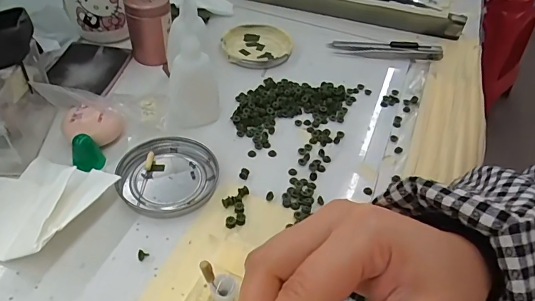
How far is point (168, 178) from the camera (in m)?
0.318
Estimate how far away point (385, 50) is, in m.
0.473
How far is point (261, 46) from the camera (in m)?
0.466
